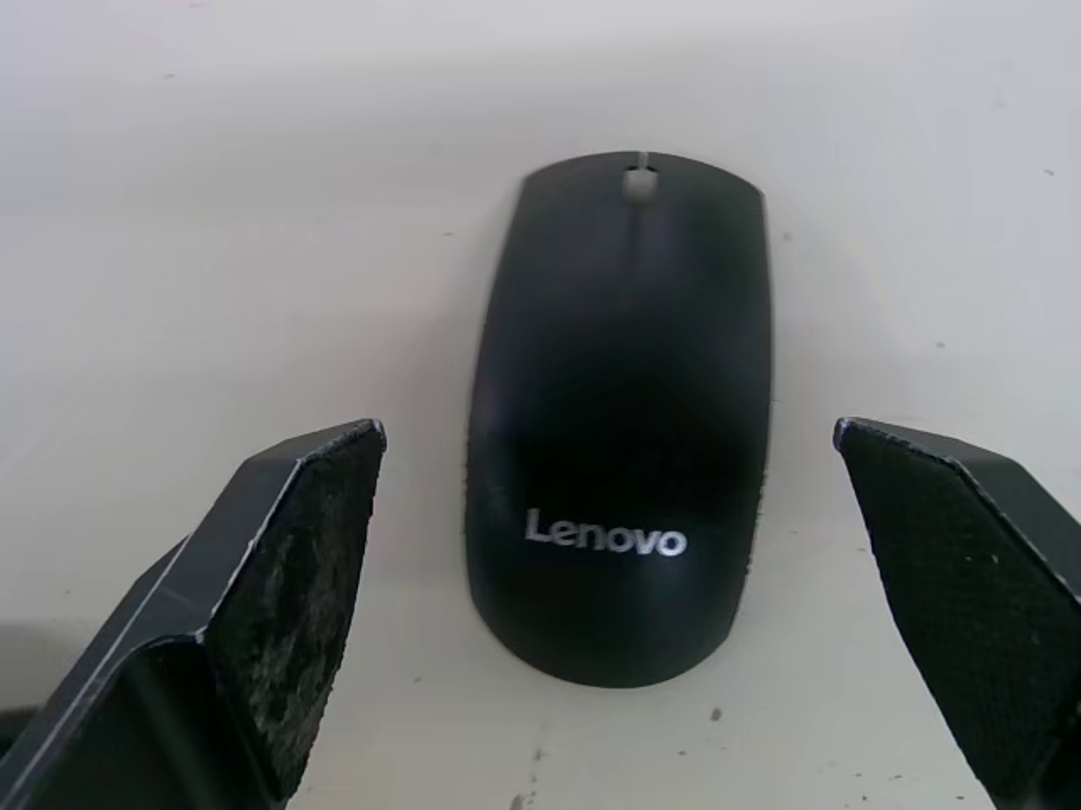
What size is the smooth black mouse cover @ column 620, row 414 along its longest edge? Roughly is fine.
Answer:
90 mm
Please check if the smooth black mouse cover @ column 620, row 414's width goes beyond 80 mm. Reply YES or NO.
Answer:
NO
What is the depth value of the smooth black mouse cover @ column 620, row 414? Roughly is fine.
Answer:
113 mm
